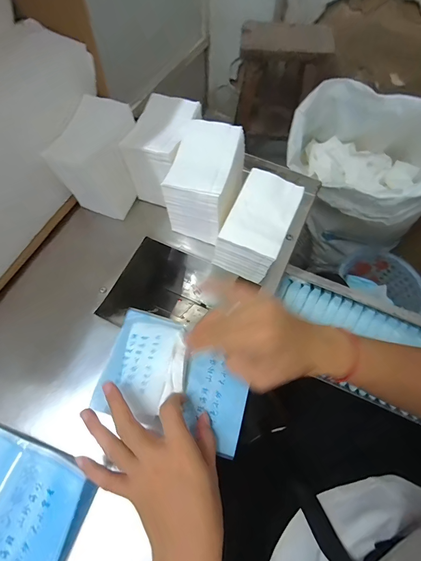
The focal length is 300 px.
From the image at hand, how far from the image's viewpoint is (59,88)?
1.267ft

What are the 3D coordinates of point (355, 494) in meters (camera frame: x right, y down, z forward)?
(0.166, 0.245, 0.339)

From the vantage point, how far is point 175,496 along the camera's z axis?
0.785 feet

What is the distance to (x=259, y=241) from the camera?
32.3cm

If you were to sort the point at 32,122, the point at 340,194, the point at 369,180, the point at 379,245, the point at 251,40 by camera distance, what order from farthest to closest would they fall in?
the point at 251,40 > the point at 379,245 > the point at 369,180 > the point at 340,194 > the point at 32,122

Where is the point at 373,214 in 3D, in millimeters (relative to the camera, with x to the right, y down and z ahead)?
(346, -140, 631)

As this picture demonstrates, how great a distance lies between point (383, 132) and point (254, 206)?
65.2 centimetres

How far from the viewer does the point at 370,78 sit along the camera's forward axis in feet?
4.320

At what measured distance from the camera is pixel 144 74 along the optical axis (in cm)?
150.4

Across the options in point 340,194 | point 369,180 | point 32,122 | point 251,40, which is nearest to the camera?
point 32,122

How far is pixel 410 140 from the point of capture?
73.5 cm

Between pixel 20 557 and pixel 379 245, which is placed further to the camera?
pixel 379 245

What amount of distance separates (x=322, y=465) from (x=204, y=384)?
0.435 meters

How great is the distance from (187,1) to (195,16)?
0.184ft

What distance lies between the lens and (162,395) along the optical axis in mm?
314

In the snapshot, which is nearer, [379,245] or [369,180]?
[369,180]

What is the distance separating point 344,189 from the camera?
64.1 cm

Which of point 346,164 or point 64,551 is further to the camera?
point 346,164

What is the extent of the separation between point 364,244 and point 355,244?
0.025 meters

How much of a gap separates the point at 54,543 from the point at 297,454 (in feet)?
1.598

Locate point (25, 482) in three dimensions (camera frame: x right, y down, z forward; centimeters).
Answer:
(-17.4, 19.0, 27.9)

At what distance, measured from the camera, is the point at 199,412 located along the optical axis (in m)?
0.319

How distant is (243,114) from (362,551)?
1454mm
